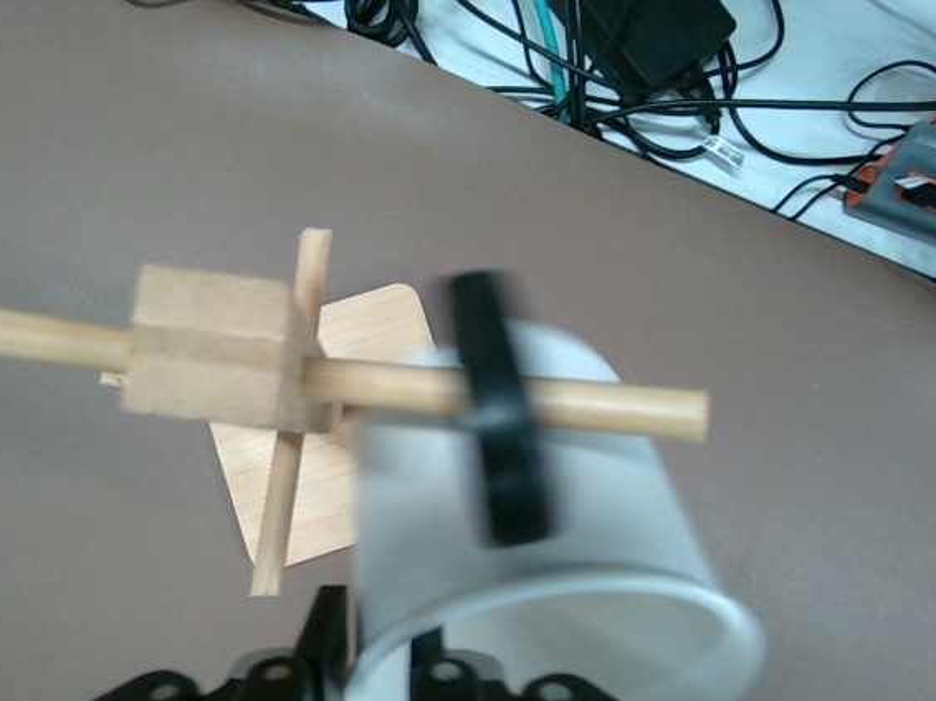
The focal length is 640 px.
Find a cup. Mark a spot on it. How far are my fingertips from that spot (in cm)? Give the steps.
Where the fingertips would meet: at (376, 646), depth ~ 16.4 cm
Cup: at (663, 620), depth ~ 17.7 cm
Ahead = object depth - fingertip depth = 17.7 - 16.4 = 1.3 cm
Right of the fingertips ~ 7.9 cm
Down from the fingertips ~ -0.2 cm
Distance = sqrt(ahead**2 + right**2 + down**2) = sqrt(1.3**2 + 7.9**2 + (-0.2)**2) = 8.0 cm
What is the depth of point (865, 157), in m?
0.48
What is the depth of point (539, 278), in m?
0.46
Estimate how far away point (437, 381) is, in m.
0.13
